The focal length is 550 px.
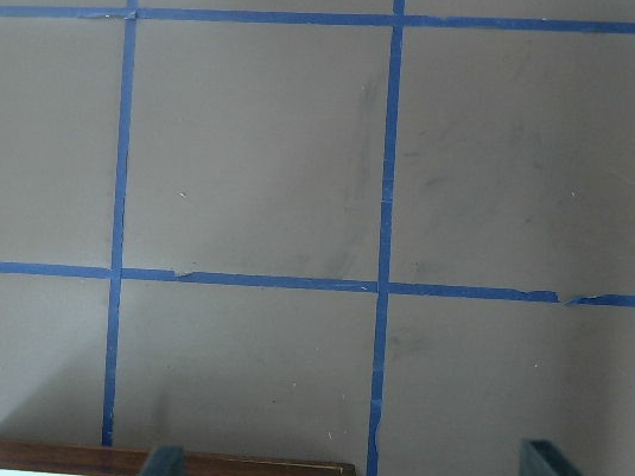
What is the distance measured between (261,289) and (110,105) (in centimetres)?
21.6

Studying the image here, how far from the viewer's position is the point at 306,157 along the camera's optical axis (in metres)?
0.494

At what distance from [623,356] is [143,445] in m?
0.436

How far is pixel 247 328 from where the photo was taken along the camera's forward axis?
49.4 cm

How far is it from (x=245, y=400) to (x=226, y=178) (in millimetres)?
201

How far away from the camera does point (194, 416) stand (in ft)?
1.620

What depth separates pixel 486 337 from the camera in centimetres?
48.7

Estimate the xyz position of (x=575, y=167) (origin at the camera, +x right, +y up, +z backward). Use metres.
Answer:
(0.224, 0.061, -0.486)

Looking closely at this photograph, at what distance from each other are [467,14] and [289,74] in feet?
0.537

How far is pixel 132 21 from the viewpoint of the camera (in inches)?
19.71

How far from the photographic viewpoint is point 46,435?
49.9 cm

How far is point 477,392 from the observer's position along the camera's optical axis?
0.486 meters

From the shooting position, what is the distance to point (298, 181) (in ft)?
1.620

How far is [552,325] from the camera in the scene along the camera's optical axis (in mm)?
485

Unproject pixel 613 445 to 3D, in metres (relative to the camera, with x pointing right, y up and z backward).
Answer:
(0.260, -0.183, -0.482)

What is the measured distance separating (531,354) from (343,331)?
0.166m

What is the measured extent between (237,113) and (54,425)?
33.3 cm

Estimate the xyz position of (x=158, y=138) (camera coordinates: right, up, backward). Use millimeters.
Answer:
(-144, 90, -498)
